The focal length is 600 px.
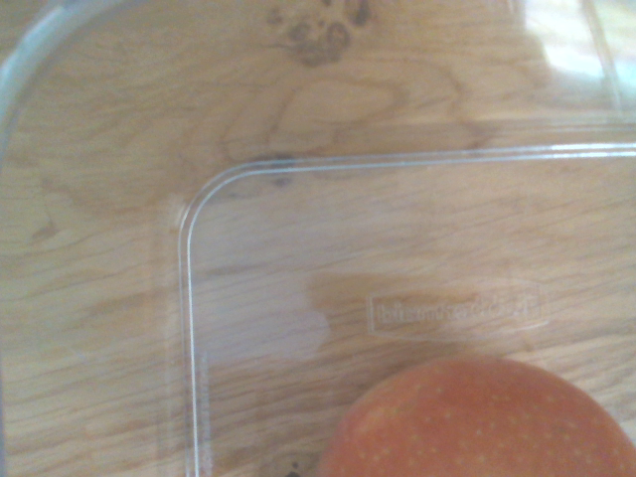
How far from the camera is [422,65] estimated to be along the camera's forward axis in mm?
180

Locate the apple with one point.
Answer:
(482, 422)

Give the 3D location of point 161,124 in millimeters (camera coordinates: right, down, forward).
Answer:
(-46, -32, 177)

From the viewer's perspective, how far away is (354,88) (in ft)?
0.587

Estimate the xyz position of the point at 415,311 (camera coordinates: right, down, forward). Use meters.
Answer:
(0.028, 0.023, 0.176)

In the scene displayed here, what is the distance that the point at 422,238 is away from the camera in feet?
0.582

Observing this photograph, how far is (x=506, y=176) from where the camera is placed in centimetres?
17.9

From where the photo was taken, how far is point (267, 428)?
173mm

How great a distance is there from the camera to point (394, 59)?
7.07 inches

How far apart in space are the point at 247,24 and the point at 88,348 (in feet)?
0.344

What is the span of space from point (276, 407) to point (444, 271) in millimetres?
63

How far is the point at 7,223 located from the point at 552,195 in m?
0.158

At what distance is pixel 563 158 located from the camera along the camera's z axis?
0.180 metres

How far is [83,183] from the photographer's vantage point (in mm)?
175

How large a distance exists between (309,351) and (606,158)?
0.343 ft
